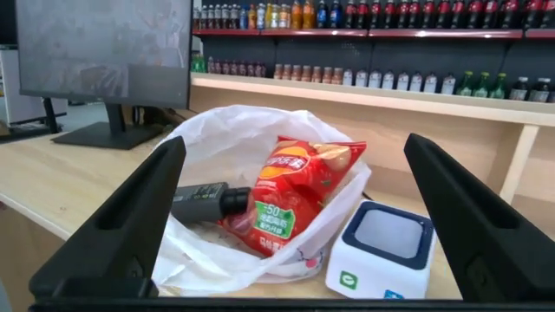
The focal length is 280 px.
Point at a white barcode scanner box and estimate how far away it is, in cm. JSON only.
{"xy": [381, 251], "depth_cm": 29.1}
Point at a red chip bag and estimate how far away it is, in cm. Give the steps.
Pixel: (298, 195)
Opposite edges: (250, 246), (323, 143)
Span in pixels = sqrt((323 - 250)**2 + (246 - 143)**2) = 126 px
True span ~ 17.3 cm
Distance = focal length * true span / span in pixels = 280 * 17.3 / 126 = 38.4 cm
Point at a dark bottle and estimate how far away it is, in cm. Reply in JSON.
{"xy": [204, 201], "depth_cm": 39.5}
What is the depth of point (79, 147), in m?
0.73
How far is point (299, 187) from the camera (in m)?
0.37
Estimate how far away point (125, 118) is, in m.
0.87
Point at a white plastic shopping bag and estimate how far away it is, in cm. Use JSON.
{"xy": [208, 259], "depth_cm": 30.9}
